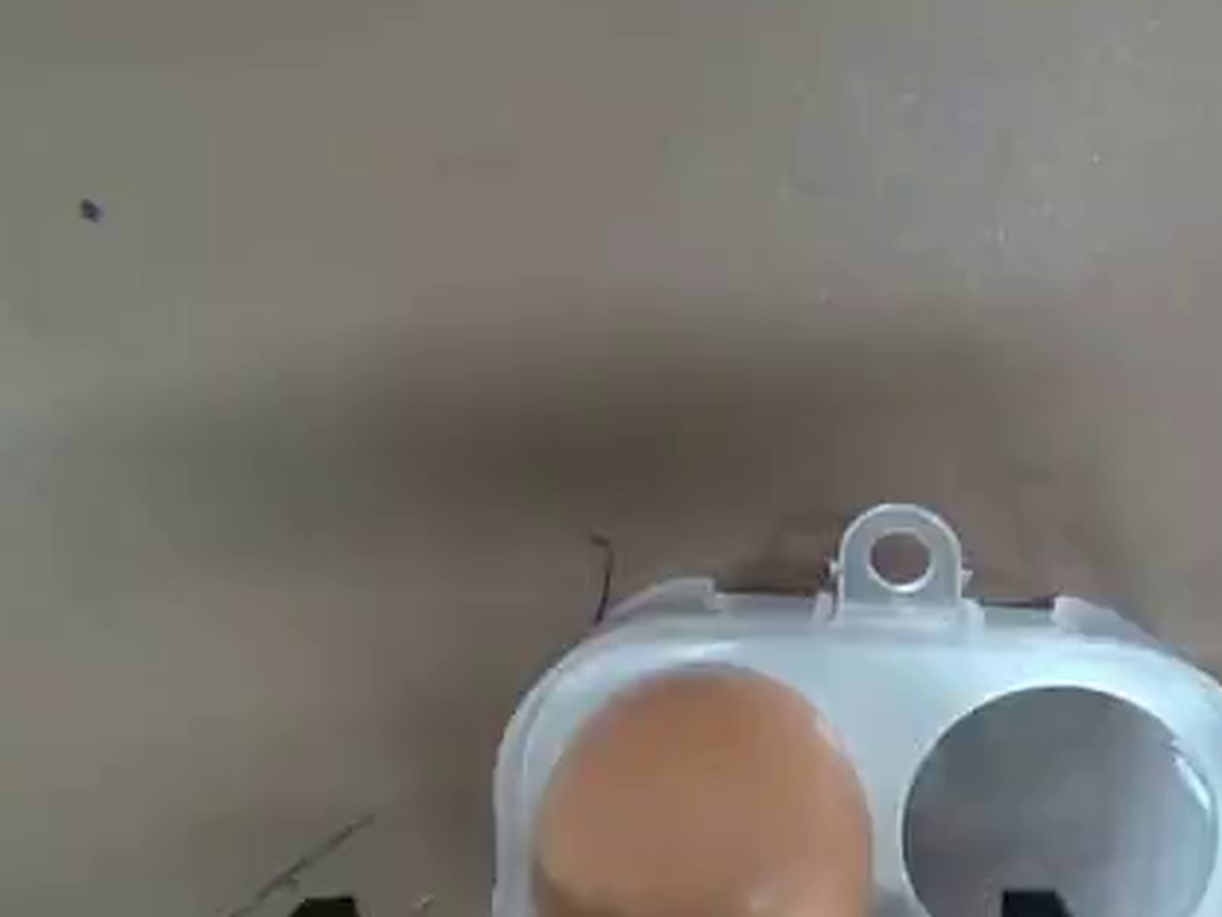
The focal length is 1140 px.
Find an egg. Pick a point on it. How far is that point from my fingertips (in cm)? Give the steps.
Where the fingertips would meet: pixel (691, 906), depth ≈ 15.6 cm
Egg: pixel (701, 824), depth ≈ 13.1 cm
Ahead = object depth - fingertip depth = 13.1 - 15.6 = -2.5 cm
Right of the fingertips ≈ 0.3 cm
Down from the fingertips ≈ -1.8 cm
Straight-line distance = sqrt(ahead^2 + right^2 + down^2) = sqrt((-2.5)^2 + 0.3^2 + (-1.8)^2) = 3.1 cm
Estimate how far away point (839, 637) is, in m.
0.14
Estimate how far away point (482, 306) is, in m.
0.17
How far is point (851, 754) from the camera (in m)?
0.14
